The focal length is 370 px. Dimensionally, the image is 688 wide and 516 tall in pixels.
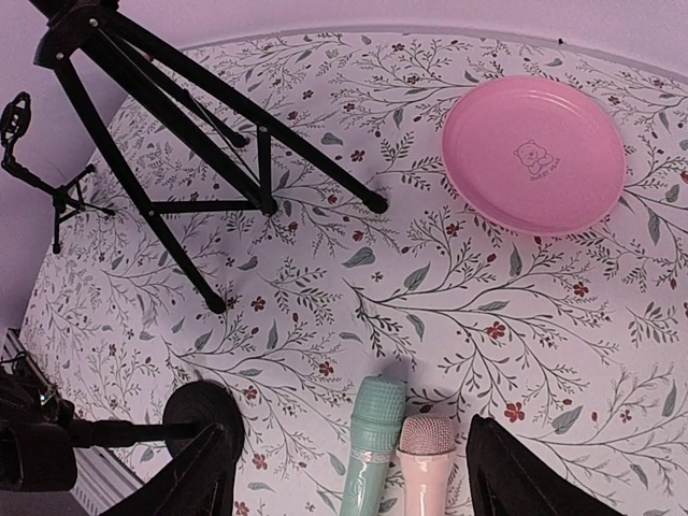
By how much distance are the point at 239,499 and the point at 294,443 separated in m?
0.097

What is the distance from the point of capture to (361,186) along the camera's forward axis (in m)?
0.343

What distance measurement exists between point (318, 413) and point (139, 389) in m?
0.253

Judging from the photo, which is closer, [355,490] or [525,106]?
[355,490]

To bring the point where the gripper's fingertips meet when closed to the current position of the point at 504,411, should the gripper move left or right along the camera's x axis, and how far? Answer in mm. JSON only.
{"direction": "right", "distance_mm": 137}

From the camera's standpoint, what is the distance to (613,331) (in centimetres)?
26.6

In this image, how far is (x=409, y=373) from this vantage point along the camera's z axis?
0.316 metres

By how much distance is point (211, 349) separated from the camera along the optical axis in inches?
15.21

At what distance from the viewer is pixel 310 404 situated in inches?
13.10

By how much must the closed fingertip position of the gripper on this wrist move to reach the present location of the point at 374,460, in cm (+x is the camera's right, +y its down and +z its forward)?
(2.2, 11.3, 17.0)

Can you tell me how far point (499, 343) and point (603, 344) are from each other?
0.101 metres

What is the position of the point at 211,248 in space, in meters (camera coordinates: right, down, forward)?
(-0.166, -0.009, 0.434)

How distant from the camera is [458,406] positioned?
29.2 cm

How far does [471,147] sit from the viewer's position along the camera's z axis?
0.362 meters

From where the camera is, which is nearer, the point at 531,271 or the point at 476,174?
the point at 531,271

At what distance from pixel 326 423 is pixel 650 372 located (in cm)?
31.1

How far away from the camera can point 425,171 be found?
1.240 feet

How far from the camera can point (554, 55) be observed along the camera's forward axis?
377 millimetres

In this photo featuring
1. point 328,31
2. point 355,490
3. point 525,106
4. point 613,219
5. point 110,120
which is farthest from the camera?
point 110,120

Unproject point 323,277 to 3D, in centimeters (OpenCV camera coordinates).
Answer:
(-2.3, 2.2, 37.3)

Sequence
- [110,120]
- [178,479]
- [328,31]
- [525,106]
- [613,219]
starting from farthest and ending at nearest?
[110,120]
[328,31]
[525,106]
[613,219]
[178,479]

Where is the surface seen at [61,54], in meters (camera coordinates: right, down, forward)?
(-0.178, -0.127, 0.157)

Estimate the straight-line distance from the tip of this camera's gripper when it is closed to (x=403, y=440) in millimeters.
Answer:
197

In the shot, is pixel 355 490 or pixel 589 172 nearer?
pixel 355 490

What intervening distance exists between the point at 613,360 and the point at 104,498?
64.0cm

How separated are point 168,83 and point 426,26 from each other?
376mm

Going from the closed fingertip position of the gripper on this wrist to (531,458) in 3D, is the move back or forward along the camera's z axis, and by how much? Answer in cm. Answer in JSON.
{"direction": "back", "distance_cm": 2.7}
